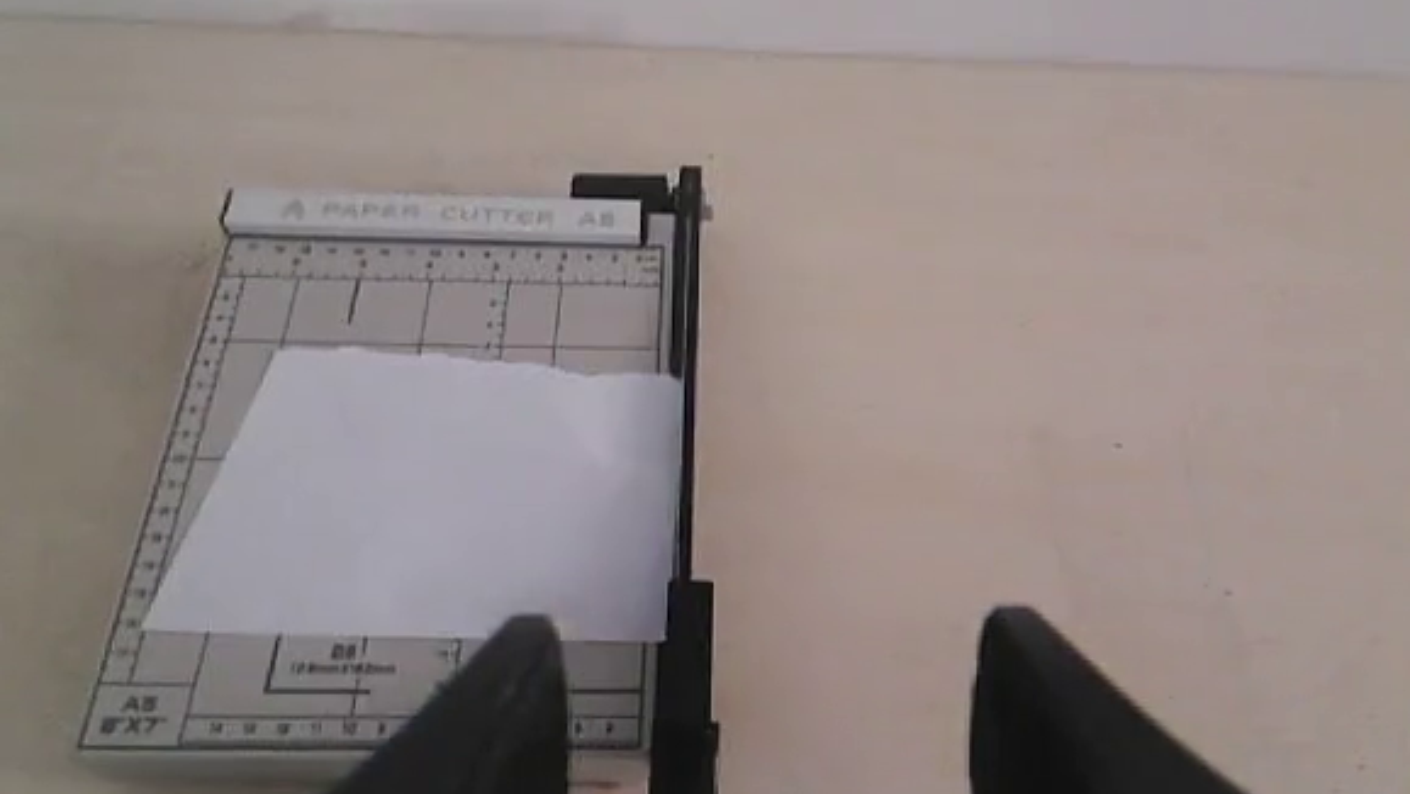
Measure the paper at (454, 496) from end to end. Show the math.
Physical size ≈ 16.0 cm
Endpoints: (213, 488), (675, 505)
Size in the image = √((675 − 213)² + (505 − 488)²) = 462 px
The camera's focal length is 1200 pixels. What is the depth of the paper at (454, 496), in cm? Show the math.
Depth = focal length × physical size ÷ size in the image = 1200 × 16.0 ÷ 462 = 41.6 cm
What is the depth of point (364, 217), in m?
0.479
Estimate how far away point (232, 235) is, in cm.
47.9
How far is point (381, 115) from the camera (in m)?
0.569
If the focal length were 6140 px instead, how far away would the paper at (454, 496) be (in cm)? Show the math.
Depth = focal length × physical size ÷ size in the image = 6140 × 16.0 ÷ 462 = 212.6 cm
